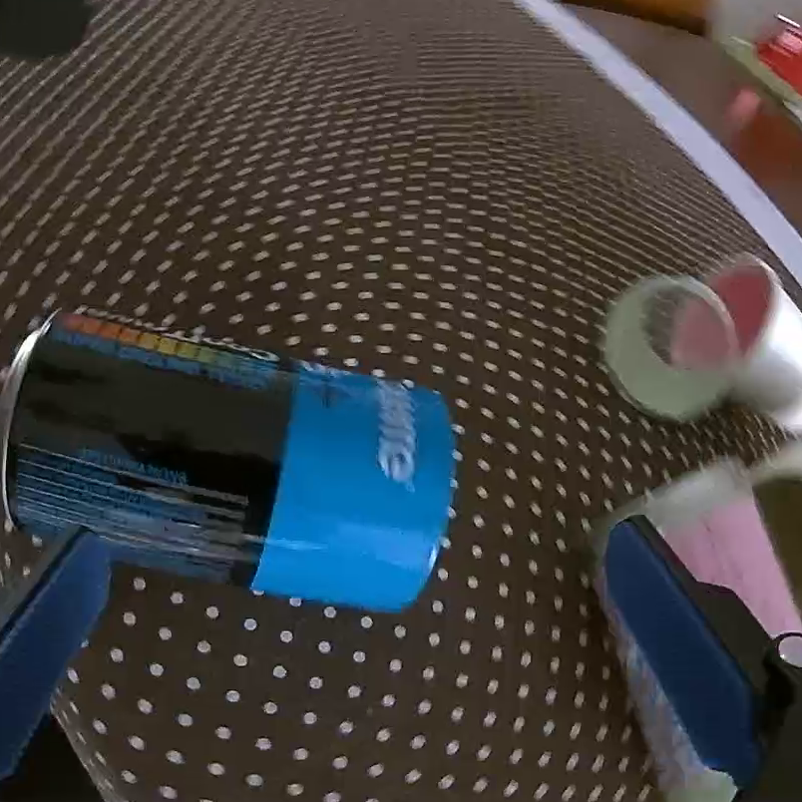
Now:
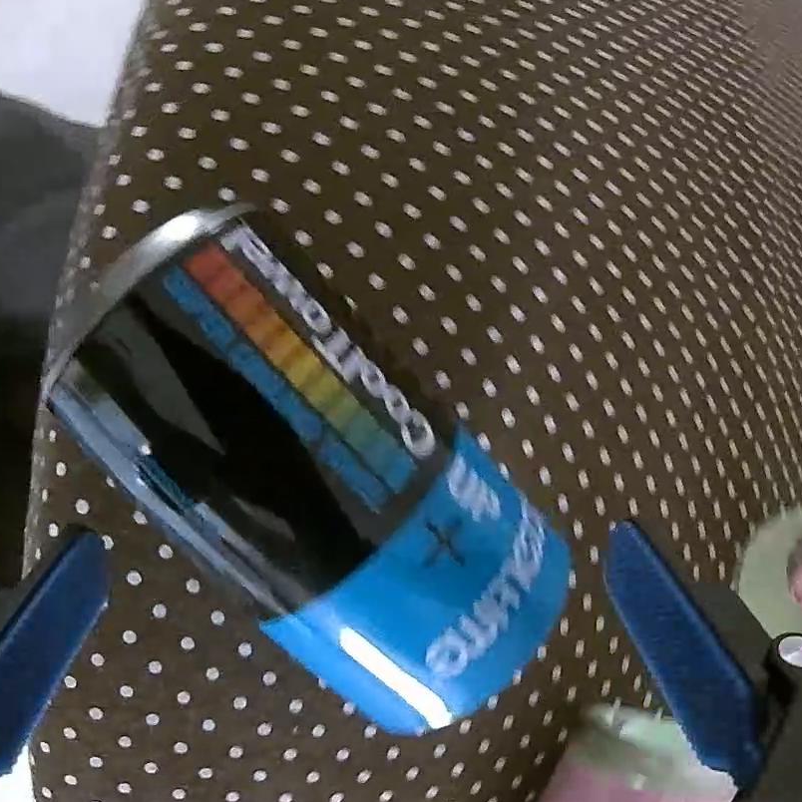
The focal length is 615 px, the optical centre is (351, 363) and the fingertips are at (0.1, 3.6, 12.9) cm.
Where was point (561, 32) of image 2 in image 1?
[215, 119]
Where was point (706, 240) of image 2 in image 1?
[410, 187]
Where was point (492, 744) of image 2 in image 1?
[480, 578]
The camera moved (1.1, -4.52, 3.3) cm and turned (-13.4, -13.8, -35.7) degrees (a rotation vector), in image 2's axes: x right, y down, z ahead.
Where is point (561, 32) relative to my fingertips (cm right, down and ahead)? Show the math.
In image 1: (215, 119)
Lens distortion: too large to triangulate
Estimated depth ≈ 22.2 cm
Right of the camera ≈ 8.9 cm
Down from the camera ≈ -14.0 cm
From the fingertips = (right, down, depth) − fingertips = (8.9, -14.0, 22.2) − (0.1, 3.6, 12.9) = (8.8, -17.6, 9.3) cm
Between the fingers? no
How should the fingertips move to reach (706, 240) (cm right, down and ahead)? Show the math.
In image 1: (410, 187)
Lens distortion: too large to triangulate
Estimated depth ≈ 22.6 cm
Right of the camera ≈ 15.1 cm
Down from the camera ≈ -5.2 cm
From the fingertips = (right, down, depth) − fingertips = (15.1, -5.2, 22.6) − (0.1, 3.6, 12.9) = (15.0, -8.8, 9.7) cm
Between the fingers? no
